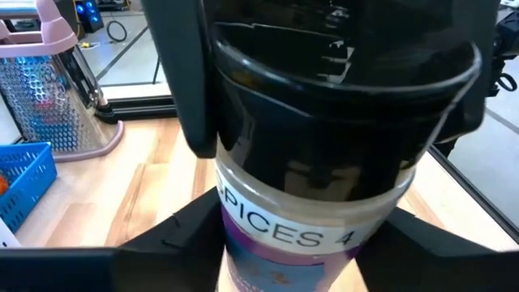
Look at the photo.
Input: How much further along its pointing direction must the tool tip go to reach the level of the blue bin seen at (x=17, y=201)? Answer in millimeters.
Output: ~199mm
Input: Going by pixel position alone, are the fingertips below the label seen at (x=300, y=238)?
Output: no
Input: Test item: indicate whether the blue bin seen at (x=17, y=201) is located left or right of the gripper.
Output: left
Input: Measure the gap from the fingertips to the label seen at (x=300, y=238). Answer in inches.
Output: ~1.8in
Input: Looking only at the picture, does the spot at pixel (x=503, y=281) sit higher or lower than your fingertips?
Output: lower
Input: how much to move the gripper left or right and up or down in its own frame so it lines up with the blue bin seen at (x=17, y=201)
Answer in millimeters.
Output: 331mm to the left; 126mm down
